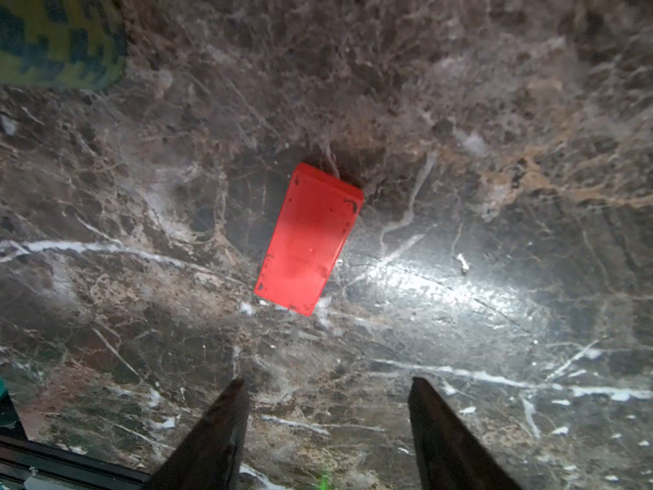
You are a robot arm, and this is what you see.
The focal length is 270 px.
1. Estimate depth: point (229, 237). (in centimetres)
about 13.8 centimetres
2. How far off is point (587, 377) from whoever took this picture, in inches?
about 5.7 inches
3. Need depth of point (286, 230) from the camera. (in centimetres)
about 11.6 centimetres
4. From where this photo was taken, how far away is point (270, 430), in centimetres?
about 19.8 centimetres
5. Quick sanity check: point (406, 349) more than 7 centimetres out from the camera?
yes
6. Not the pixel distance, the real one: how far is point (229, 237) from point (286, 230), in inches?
about 1.5 inches
